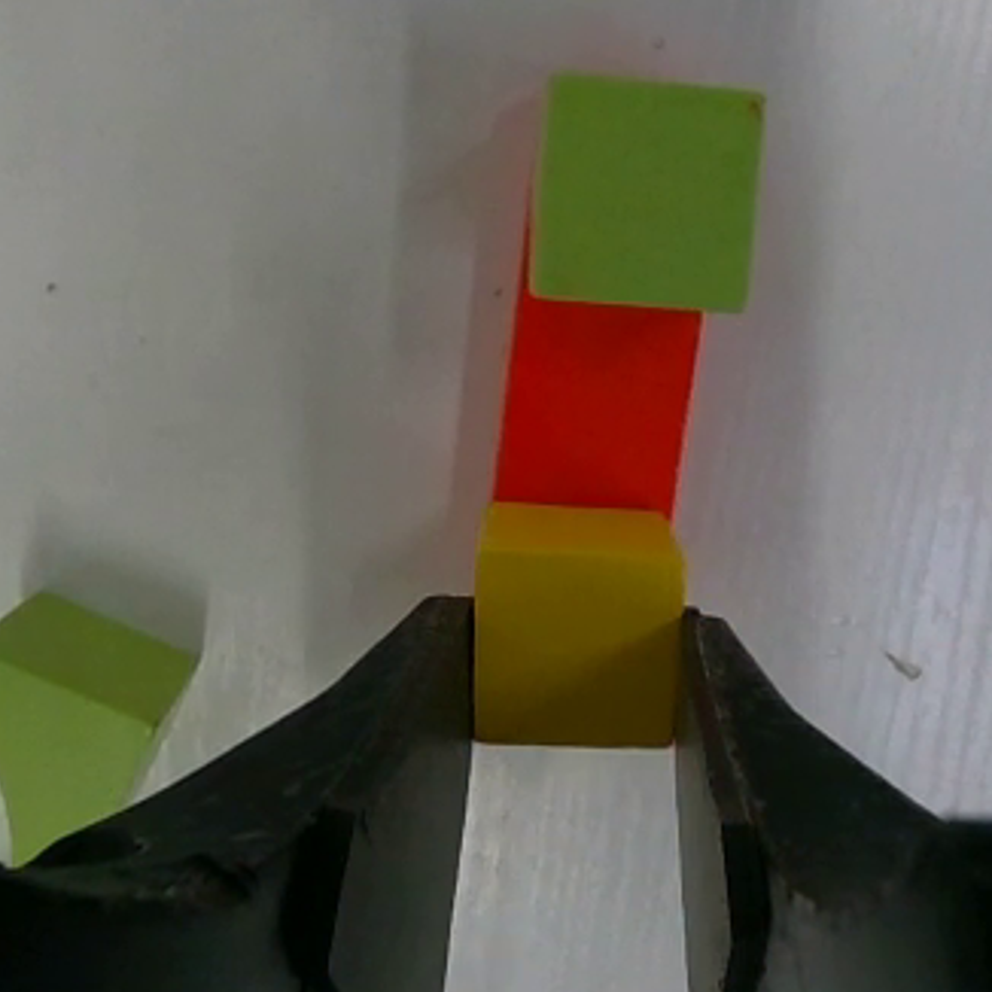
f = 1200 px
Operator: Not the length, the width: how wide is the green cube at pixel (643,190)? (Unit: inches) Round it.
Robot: 1in
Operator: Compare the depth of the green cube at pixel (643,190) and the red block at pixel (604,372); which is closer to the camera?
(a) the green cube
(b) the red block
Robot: a
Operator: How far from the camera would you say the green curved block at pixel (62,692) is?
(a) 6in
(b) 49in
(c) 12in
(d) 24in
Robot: a
